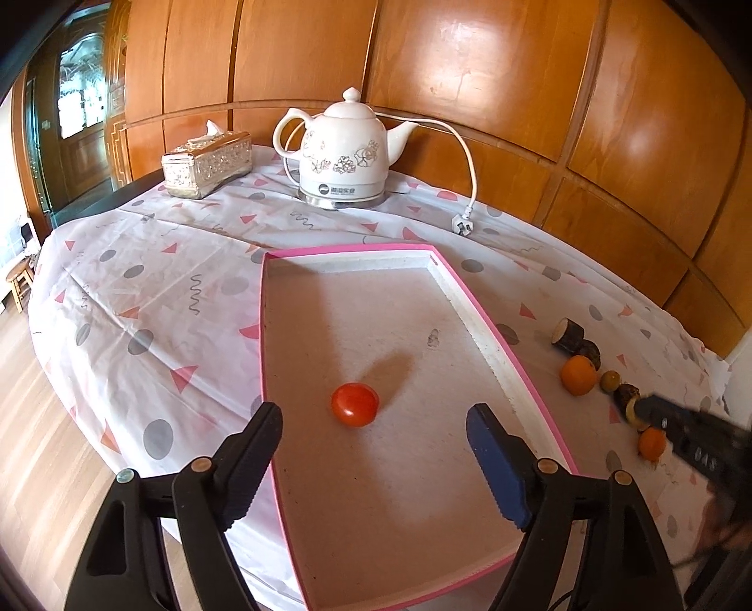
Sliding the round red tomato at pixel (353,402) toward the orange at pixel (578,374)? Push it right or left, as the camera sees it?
right

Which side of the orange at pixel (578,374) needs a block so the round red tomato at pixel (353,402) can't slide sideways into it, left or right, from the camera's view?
left

